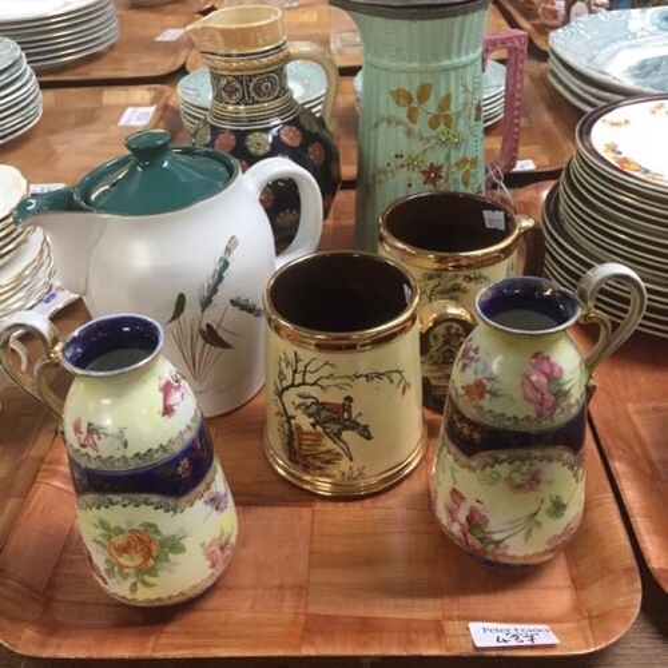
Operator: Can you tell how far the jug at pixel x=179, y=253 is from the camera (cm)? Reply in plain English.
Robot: From the viewpoint of this photo, the jug at pixel x=179, y=253 is 80.4 centimeters away.
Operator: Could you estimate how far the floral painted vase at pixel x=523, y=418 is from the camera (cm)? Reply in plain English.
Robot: From the lens, the floral painted vase at pixel x=523, y=418 is about 70.5 centimeters away.
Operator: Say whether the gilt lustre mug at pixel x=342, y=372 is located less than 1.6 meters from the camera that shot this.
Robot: Yep.
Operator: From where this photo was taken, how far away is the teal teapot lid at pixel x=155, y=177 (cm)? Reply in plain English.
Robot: From the lens, the teal teapot lid at pixel x=155, y=177 is about 81.7 centimeters away.
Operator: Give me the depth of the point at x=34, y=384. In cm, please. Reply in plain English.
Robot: The depth of the point at x=34, y=384 is 77.5 centimeters.
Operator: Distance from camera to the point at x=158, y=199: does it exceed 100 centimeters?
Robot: Nope.
